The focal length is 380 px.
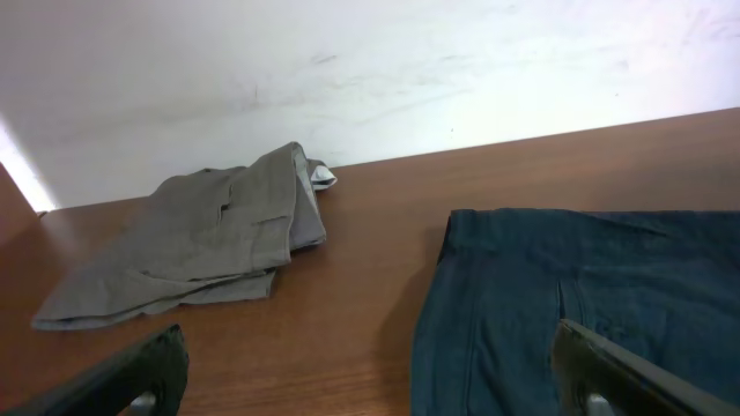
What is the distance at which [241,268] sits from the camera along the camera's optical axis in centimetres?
35.7

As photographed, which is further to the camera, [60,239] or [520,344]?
[60,239]

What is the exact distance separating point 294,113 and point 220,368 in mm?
395

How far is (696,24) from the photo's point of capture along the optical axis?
54.7 centimetres

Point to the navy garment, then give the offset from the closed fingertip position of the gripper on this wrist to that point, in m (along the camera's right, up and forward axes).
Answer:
(578, 302), offset (0.168, -0.042, 0.205)

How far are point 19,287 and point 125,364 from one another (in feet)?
1.767

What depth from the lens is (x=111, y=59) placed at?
0.537m

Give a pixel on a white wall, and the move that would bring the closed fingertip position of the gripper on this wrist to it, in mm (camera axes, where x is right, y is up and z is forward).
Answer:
(346, 69), offset (-36, 241, 463)

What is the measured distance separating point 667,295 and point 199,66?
0.611 m

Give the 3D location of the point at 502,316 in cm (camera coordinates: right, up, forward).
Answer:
(10.3, -8.4, 29.5)

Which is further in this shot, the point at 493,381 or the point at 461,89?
the point at 461,89

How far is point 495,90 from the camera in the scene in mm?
582

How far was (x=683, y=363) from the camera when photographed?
0.247m

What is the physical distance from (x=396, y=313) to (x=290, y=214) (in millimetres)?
161

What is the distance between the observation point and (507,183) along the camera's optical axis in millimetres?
502

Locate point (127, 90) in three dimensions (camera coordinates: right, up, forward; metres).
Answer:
(-0.365, 0.177, 0.558)

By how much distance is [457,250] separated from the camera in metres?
0.369

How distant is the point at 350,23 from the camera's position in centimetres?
52.8

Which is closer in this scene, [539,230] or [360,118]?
[539,230]
